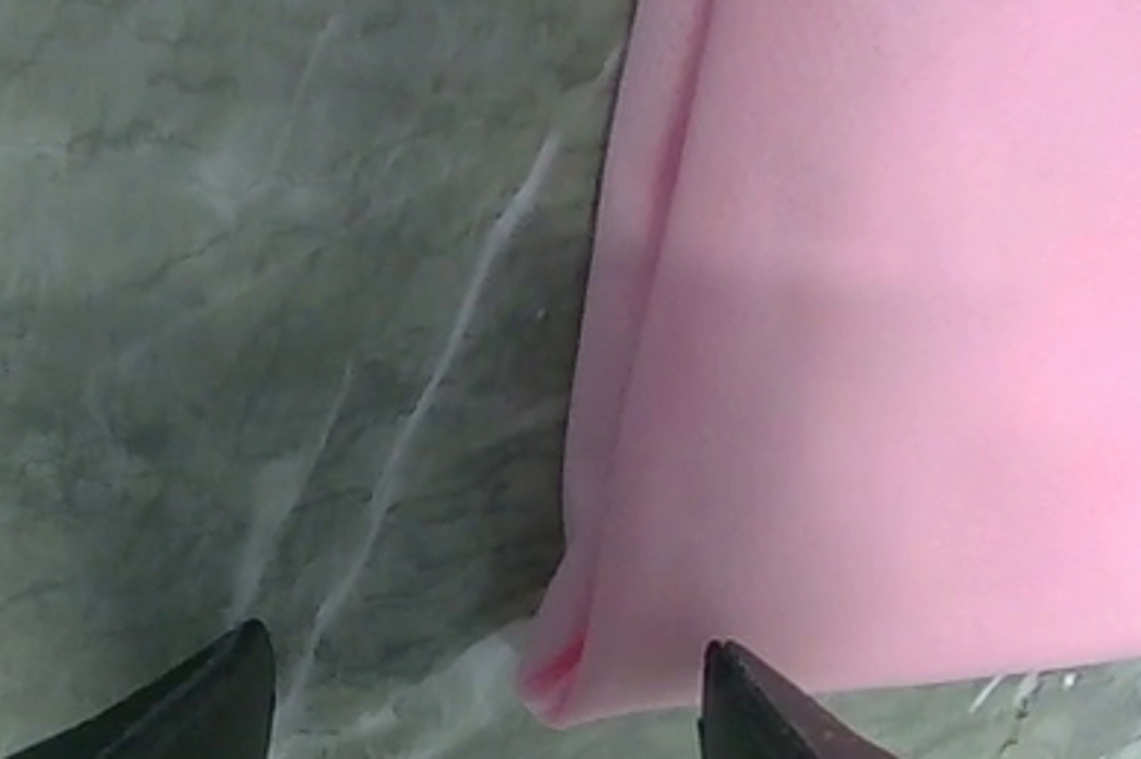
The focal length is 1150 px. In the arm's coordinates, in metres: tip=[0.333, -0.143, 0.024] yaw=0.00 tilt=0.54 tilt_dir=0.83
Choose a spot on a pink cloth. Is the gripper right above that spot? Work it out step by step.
Pink cloth: at (1033, 297)
Going straight down, the gripper lands at: (451, 610)
Error right in the picture ≈ 0.081 m
Error up in the picture ≈ 0.039 m
Picture right, in the arm's axes = (cos(yaw), sin(yaw)) = (cos(0.00), sin(0.00)) = (1.000, 0.000)
Picture up, in the arm's axes = (-sin(yaw), cos(yaw)) = (0.000, 1.000)
Move = error right × picture right + error up × picture up = 0.081 × (1.000, 0.000) + 0.039 × (0.000, 1.000) = (0.081, 0.039) m
New position = tip + move = (0.333, -0.143) + (0.081, 0.039) = (0.414, -0.104) m
Length of the move = √(0.081² + 0.039²) = 0.090 m
Lined up (within 0.02 m)? 0.090 ≥ 0.02, so no
